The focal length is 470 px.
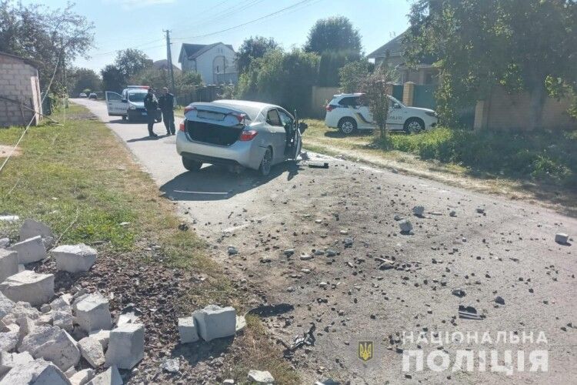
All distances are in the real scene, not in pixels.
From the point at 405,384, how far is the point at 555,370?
3.76 ft

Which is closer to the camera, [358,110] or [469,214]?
[469,214]

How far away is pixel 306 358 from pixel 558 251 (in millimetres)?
3996

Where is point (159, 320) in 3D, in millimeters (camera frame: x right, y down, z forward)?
(-1073, 1067, 3918)

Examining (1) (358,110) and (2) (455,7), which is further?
(1) (358,110)

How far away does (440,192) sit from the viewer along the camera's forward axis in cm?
891

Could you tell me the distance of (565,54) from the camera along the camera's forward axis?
1346 centimetres

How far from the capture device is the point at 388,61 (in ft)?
109

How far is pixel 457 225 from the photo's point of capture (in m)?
6.66

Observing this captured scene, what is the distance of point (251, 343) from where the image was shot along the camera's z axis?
366 centimetres

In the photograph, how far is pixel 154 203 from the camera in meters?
7.63

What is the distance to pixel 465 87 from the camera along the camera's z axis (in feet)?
48.9

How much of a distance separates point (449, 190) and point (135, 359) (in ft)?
24.8

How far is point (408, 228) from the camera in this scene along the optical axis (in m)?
6.32

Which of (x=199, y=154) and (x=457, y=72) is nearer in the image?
(x=199, y=154)

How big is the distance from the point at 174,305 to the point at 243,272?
104 cm

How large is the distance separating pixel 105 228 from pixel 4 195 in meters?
2.43

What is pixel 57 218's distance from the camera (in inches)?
243

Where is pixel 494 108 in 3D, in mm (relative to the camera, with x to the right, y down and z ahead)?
(7456, -3024, 17047)

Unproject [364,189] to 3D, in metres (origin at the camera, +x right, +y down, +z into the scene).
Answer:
(1.37, -0.05, 8.52)

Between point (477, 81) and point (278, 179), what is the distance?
27.9 feet

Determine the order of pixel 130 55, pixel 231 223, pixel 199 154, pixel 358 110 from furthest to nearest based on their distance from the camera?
pixel 130 55 > pixel 358 110 > pixel 199 154 > pixel 231 223

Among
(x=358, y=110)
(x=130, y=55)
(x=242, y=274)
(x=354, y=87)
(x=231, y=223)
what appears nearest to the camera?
(x=242, y=274)
